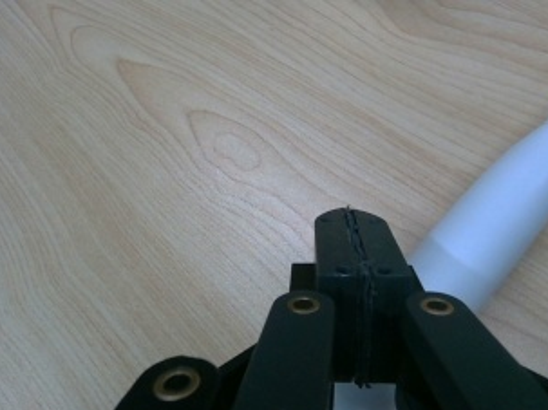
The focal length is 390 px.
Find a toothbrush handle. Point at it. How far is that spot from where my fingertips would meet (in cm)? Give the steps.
Where the fingertips would meet: at (345, 239), depth ≈ 11.2 cm
Toothbrush handle: at (467, 255), depth ≈ 9.7 cm
Ahead = object depth − fingertip depth = 9.7 − 11.2 = -1.5 cm
Right of the fingertips ≈ 2.9 cm
Down from the fingertips ≈ 0.3 cm
Total distance = √(ahead² + right² + down²) = √((-1.5)² + 2.9² + 0.3²) = 3.3 cm
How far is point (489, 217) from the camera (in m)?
0.12
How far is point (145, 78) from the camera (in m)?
0.18
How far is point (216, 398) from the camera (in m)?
0.05
